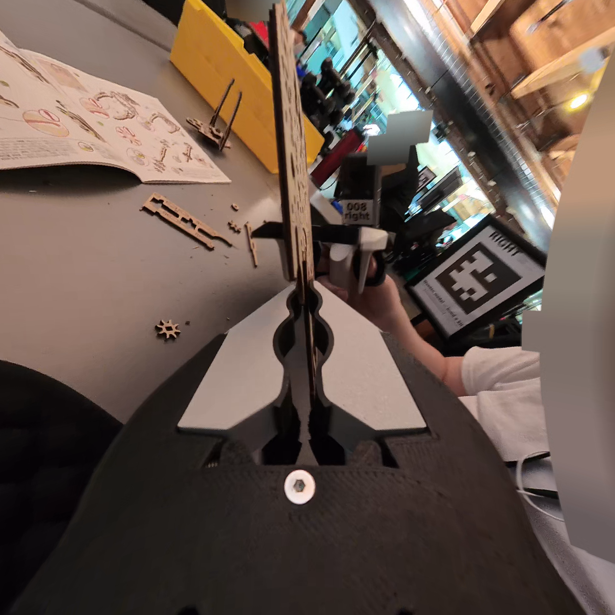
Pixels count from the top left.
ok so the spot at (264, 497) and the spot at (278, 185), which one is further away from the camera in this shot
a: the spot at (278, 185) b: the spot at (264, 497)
a
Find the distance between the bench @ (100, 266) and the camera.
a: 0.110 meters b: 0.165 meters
b
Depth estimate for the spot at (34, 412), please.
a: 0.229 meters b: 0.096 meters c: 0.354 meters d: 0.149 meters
b
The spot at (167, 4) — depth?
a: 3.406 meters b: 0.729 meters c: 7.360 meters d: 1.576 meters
b
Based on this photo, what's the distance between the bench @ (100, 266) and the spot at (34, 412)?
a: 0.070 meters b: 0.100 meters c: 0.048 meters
b
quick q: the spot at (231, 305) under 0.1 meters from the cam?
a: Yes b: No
b
